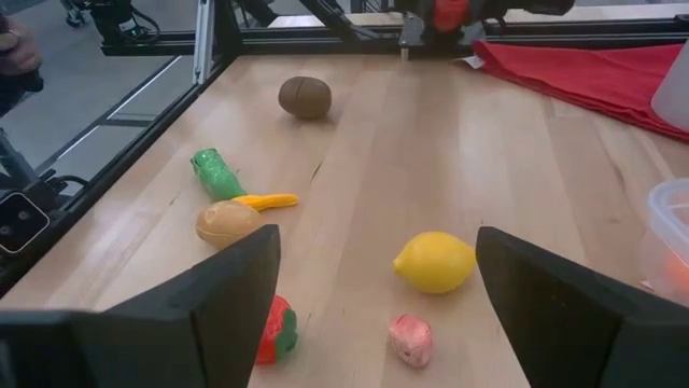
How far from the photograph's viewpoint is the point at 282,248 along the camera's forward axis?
0.305 metres

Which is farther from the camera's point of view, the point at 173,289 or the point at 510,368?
the point at 510,368

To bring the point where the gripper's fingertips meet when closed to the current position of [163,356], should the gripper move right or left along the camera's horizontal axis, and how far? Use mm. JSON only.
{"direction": "left", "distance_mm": 37}

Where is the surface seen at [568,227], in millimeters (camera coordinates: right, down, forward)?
(187, 30, 288)

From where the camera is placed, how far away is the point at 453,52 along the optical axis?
0.514m

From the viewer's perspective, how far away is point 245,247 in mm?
87

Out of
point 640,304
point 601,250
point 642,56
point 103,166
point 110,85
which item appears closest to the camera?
point 640,304

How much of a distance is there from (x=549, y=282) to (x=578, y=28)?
588 millimetres

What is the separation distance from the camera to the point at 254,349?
8.8 cm

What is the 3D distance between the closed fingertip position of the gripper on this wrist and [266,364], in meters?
0.156

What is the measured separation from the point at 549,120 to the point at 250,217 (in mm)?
343

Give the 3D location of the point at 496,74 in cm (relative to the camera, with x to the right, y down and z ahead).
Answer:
(20.7, -15.7, 47.1)

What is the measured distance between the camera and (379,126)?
1.376ft

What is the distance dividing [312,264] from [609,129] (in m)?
0.344

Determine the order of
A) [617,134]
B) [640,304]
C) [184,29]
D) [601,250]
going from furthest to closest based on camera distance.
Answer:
[184,29]
[617,134]
[601,250]
[640,304]

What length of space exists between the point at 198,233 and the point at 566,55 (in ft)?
1.646

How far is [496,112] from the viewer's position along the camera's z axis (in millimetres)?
415

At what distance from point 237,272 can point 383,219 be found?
24.8cm

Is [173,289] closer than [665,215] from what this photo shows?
Yes

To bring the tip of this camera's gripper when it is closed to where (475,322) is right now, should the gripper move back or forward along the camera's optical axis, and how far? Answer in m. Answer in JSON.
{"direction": "forward", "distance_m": 0.131}

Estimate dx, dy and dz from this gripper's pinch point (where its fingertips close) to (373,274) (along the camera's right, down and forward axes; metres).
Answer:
(0.012, 0.047, 0.168)

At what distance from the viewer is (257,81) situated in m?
0.542

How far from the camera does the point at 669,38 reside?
0.466 metres

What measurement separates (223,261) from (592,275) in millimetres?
80

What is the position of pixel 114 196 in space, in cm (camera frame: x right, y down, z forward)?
(-25.0, 0.6, 37.8)

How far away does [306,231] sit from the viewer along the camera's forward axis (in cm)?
31.6

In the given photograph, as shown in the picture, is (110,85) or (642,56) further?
(110,85)
